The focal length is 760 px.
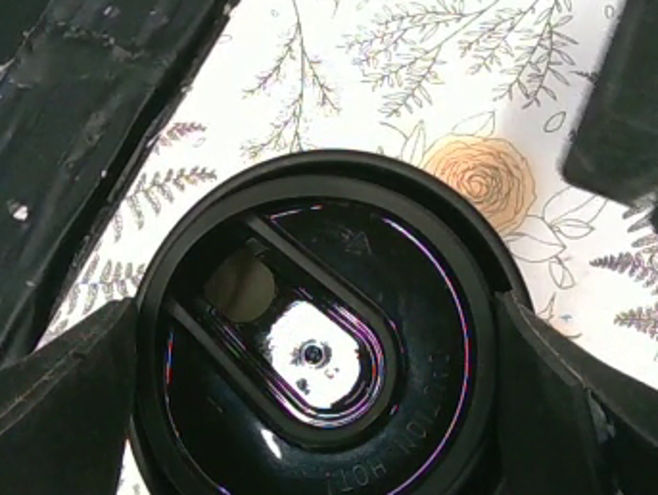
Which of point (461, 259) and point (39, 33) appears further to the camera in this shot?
point (39, 33)

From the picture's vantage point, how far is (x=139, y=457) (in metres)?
0.147

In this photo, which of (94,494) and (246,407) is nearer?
(94,494)

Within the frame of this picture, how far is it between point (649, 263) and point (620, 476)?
0.548 ft

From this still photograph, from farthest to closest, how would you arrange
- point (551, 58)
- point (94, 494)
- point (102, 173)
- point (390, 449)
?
point (102, 173)
point (551, 58)
point (390, 449)
point (94, 494)

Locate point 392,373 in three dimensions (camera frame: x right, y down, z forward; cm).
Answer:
(1.2, 2.4, 14.4)

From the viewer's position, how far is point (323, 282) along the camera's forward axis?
14.8 centimetres

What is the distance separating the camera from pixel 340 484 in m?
0.143

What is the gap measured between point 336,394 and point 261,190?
4.3 cm

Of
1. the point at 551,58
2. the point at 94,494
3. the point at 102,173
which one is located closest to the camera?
the point at 94,494

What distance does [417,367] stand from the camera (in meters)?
0.147

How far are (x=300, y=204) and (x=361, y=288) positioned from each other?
0.022 metres

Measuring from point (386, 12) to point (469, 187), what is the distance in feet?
0.248

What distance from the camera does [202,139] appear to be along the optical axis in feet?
0.911

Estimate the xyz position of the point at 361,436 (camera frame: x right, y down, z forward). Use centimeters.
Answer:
(0.6, 3.5, 14.3)

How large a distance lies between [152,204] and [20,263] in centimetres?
5.7

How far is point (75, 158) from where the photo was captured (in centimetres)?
29.0

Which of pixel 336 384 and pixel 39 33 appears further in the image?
pixel 39 33

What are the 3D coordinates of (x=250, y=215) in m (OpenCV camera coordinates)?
(-0.016, -0.007, 0.154)

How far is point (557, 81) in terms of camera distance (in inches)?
10.19

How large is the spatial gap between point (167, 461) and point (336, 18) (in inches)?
7.47

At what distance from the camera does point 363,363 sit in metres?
0.147

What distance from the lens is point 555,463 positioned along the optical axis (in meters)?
0.110
